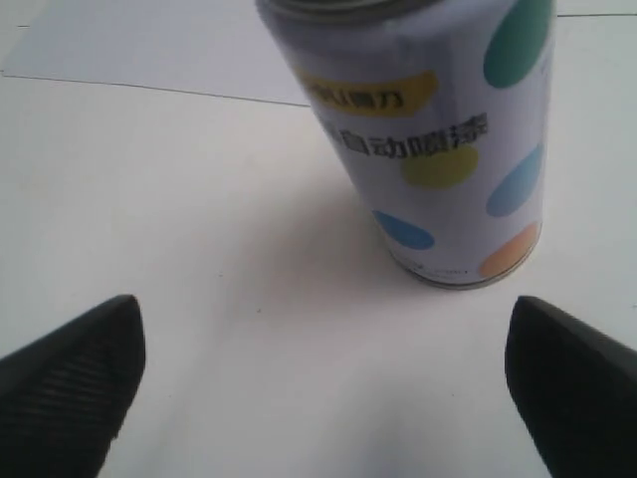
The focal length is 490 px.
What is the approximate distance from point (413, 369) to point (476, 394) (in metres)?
0.02

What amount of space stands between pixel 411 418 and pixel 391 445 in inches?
0.44

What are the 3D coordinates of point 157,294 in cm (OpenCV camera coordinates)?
(-7.6, 3.5, 23.5)

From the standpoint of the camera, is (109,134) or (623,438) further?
(109,134)

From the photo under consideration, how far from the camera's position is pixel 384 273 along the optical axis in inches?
7.91

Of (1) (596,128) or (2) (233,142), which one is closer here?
(1) (596,128)

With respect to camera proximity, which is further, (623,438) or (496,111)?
(496,111)

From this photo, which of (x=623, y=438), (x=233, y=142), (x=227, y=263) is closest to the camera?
(x=623, y=438)

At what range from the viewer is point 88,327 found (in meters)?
0.09

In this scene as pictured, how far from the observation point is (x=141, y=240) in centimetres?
25.4

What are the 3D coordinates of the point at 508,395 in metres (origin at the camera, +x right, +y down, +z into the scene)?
(0.064, 0.059, 0.166)

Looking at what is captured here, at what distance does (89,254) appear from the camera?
0.26 m

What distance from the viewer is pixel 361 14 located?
83 mm

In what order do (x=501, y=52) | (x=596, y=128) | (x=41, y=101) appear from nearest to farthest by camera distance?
(x=501, y=52)
(x=596, y=128)
(x=41, y=101)

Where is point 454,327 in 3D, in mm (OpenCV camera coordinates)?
(50, 40, 182)

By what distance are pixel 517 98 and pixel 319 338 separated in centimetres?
12.4

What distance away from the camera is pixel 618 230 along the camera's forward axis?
17.8 cm

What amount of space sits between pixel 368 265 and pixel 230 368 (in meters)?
0.07

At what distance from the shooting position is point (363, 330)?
0.633ft

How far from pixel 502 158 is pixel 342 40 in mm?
56

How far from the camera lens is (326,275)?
0.21 meters

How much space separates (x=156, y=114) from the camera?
0.979ft

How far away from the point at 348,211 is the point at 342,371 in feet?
0.23
